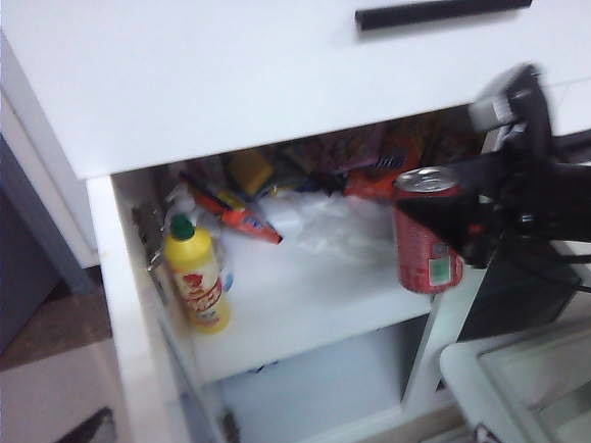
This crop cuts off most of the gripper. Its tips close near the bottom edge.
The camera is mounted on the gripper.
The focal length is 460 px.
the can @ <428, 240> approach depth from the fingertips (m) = 0.289
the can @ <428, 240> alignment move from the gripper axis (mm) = right 87 and down 110
